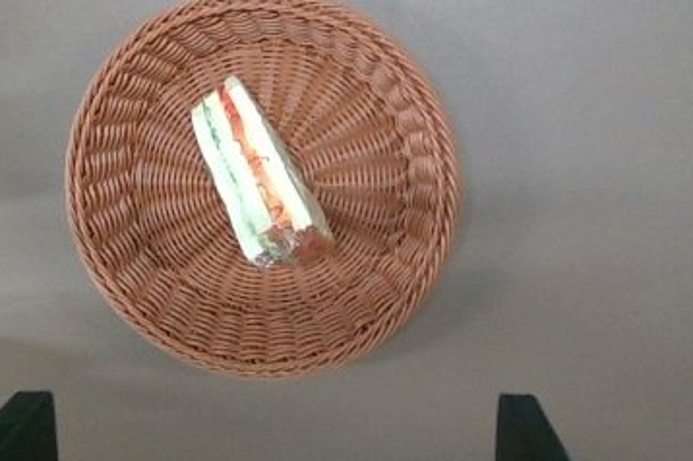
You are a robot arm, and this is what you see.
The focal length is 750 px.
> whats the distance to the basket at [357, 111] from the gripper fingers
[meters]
0.436 m
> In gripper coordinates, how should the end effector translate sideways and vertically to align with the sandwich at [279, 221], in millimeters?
24 mm to the left, then 38 mm down
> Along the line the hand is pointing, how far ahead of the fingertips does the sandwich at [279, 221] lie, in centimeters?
32.2 cm
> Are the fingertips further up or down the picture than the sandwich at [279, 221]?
down
